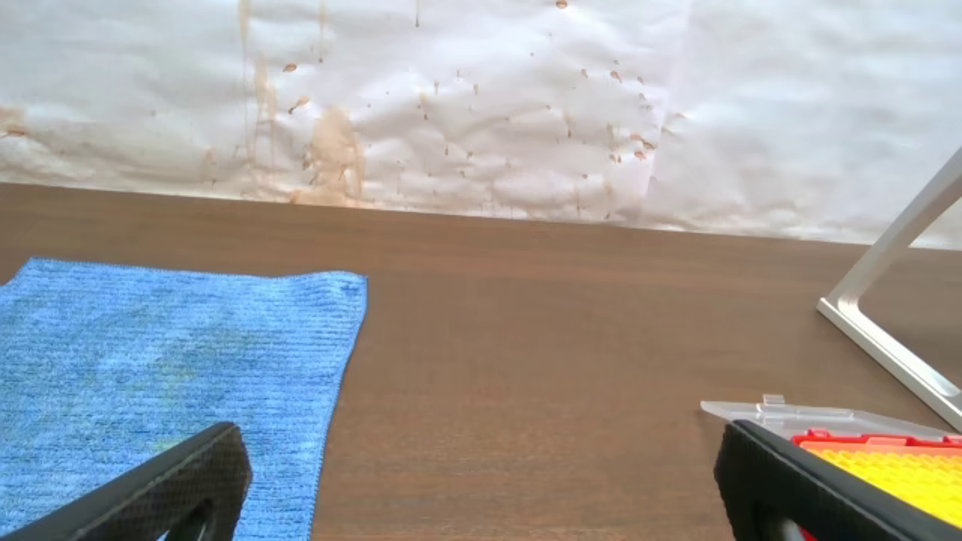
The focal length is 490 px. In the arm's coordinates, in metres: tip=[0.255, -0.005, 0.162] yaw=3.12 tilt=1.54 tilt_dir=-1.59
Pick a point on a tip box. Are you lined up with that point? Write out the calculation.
Tip box: pixel (887, 451)
Where the gripper would land if it went straight down: below the picture
Gap right in the picture ≈ 0.222 m
Gap up in the picture ≈ 0.124 m
Picture right, in the arm's axes = (cos(yaw), sin(yaw)) = (cos(3.12), sin(3.12)) = (-1.000, 0.022)
Picture up, in the arm's axes = (-sin(yaw), cos(yaw)) = (-0.022, -1.000)
Move = gap right · picture right + gap up · picture up = 0.222 · (-1.000, 0.022) + 0.124 · (-0.022, -1.000) = (-0.225, -0.119) m
Goal = tip + move = (0.255, -0.005) + (-0.225, -0.119) = (0.030, -0.124) m
Distance to move = √((-0.225)² + (-0.119)²) = 0.255 m
Lined up (within 0.02 m)? 0.255 ≥ 0.02, so no
